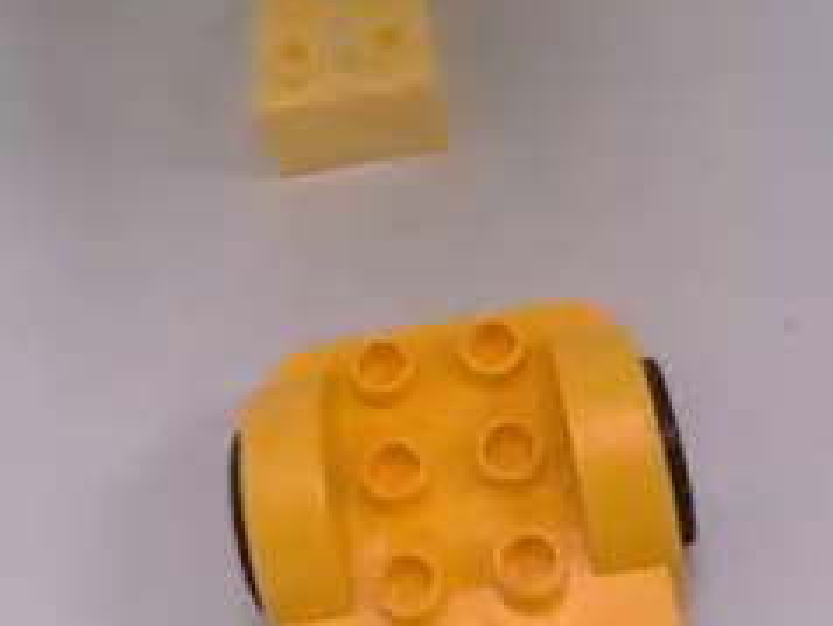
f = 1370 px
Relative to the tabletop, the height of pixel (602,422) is 3.2 centimeters.
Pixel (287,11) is 2.1 centimeters above the tabletop.
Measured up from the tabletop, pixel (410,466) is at 2.1 centimeters.
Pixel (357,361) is 2.4 centimeters above the tabletop.
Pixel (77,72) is 0.0 centimeters above the tabletop.
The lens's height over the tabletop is 19.5 centimeters.
